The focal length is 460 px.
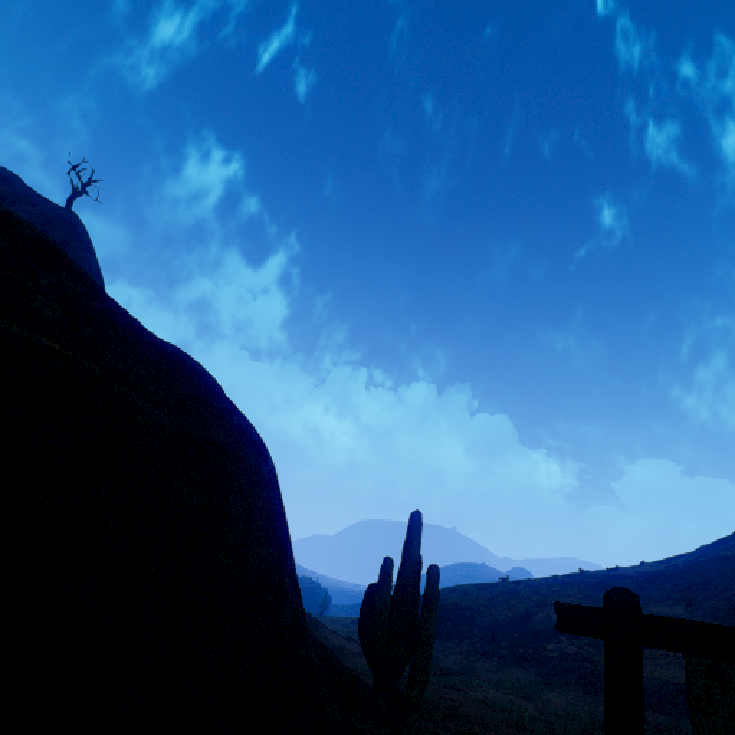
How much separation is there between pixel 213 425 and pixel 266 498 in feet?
5.16

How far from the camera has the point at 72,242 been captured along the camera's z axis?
27.5 metres

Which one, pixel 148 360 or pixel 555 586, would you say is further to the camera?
pixel 555 586

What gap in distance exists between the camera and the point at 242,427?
8.31 meters

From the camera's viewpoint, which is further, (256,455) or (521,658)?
(521,658)

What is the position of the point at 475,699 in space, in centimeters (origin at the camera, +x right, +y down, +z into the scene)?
(333, 1033, 1349)

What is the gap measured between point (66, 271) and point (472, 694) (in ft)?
54.4

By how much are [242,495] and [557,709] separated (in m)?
13.4

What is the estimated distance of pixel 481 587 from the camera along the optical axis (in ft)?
137

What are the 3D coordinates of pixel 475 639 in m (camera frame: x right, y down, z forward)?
(6.63, 16.83, 27.08)

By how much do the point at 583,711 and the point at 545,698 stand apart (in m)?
1.75

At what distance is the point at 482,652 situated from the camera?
982 inches

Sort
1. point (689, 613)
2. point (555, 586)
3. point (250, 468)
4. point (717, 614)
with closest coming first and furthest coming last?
point (250, 468) → point (717, 614) → point (689, 613) → point (555, 586)

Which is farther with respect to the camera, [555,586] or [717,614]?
[555,586]

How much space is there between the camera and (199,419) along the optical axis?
25.7 feet

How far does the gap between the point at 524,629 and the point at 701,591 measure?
1291cm

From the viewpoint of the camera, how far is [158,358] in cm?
855

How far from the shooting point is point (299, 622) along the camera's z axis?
726cm

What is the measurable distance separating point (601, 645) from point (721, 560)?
17.7 m

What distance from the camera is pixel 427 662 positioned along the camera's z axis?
8.69 m

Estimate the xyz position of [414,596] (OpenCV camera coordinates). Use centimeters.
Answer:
(107, 521, 1010)

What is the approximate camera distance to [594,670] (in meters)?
18.4

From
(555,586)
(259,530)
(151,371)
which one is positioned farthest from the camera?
(555,586)
